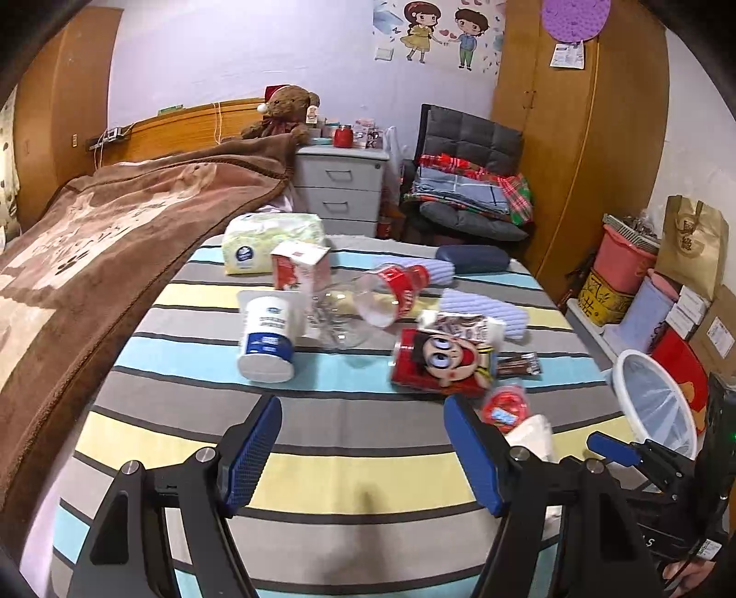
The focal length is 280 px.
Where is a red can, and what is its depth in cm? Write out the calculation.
Location: (435, 362)
Endpoints: (437, 392), (449, 334)
Apparent span = √((449 − 437)² + (392 − 334)²) = 59 px
Actual span ≈ 4.7 cm
Distance = focal length × actual span / apparent span = 280 × 4.7 / 59 = 22.3 cm
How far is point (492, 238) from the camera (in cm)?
87.6
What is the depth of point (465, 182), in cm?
98.5
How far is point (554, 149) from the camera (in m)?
0.73
